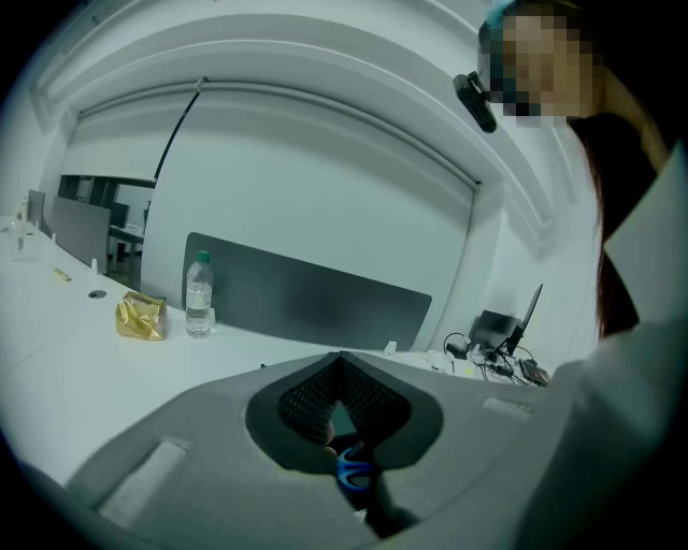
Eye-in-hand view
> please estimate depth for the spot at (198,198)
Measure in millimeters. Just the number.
540
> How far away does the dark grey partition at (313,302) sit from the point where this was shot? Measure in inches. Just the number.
18.2
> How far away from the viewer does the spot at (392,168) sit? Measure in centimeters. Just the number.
71.2
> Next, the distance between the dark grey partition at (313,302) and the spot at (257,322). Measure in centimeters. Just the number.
18.1
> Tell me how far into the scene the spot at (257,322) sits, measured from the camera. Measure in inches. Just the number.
17.3
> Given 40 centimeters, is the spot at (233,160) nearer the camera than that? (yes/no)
no
